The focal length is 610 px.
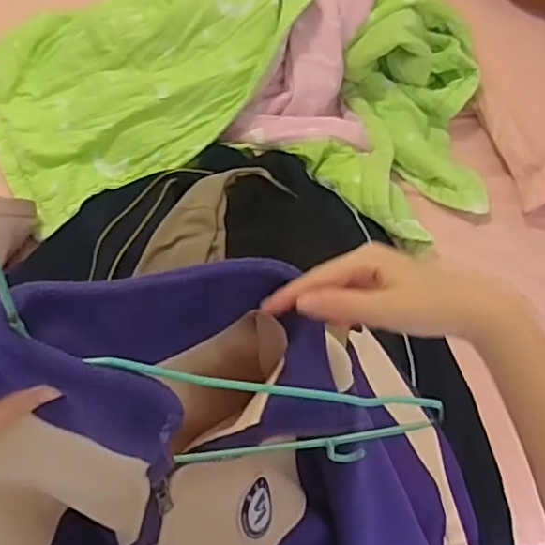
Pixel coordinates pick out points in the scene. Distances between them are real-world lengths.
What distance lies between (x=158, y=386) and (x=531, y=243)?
92.4cm

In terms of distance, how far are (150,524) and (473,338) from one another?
0.810ft

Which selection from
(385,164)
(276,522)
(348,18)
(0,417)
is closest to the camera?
(0,417)

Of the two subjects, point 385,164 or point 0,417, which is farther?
point 385,164

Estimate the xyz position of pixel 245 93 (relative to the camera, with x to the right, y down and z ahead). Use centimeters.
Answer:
(-4.9, -31.2, 105.8)

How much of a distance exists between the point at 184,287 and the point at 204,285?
1.5 centimetres

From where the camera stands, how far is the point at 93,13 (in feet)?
3.751

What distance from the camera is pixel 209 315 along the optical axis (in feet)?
1.314

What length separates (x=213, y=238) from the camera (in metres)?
0.877

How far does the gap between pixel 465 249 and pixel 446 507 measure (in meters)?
0.489

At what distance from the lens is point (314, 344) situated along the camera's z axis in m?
0.416

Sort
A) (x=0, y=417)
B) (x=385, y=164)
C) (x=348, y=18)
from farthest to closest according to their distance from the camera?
(x=348, y=18)
(x=385, y=164)
(x=0, y=417)

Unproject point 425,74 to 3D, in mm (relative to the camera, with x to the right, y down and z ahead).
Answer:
(279, -366, 1149)

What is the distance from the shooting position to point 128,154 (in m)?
1.055

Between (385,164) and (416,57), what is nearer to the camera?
(385,164)

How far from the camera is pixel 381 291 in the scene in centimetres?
39.7

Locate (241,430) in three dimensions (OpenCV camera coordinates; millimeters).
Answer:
(-22, 105, 414)

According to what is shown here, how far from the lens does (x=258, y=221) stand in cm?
87.0

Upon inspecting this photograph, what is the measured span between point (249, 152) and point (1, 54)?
20.87 inches

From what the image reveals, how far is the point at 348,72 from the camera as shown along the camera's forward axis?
44.92 inches

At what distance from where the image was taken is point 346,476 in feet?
1.987

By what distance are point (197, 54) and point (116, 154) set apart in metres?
0.227

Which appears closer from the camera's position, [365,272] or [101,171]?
[365,272]
